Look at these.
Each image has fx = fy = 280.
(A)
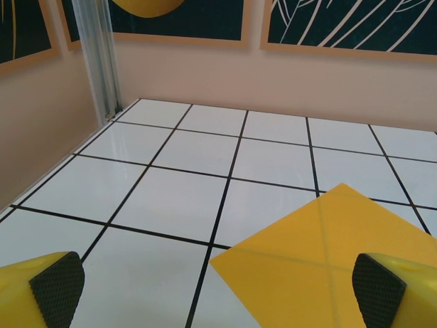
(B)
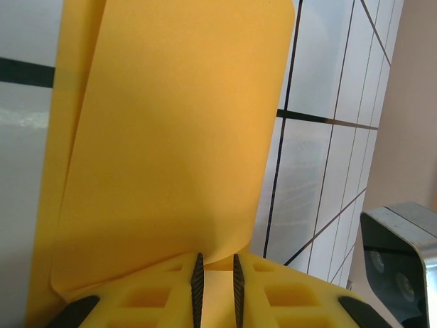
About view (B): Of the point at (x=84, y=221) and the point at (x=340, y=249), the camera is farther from the point at (x=340, y=249).
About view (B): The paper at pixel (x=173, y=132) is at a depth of 8 cm.
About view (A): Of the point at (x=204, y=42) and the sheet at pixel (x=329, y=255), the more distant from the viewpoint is the point at (x=204, y=42).
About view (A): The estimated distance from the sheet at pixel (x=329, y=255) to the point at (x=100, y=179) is 25 cm.
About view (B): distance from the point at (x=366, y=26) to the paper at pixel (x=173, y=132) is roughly 26 cm
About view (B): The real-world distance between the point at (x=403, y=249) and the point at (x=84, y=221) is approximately 11 cm.
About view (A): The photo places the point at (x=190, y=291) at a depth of 21 cm.
